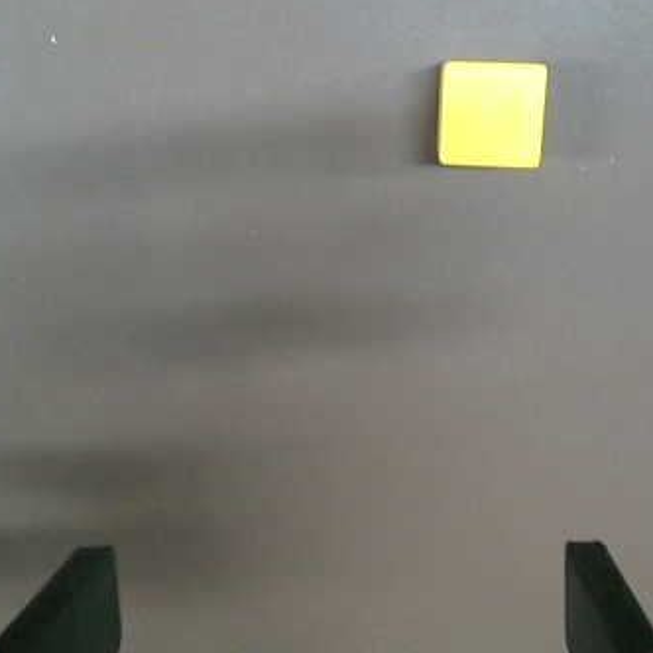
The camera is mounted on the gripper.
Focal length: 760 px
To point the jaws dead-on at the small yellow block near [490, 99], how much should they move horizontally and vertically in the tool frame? right 6.2 centimeters, up 12.4 centimeters
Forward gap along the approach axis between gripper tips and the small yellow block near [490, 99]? around 23.1 centimeters
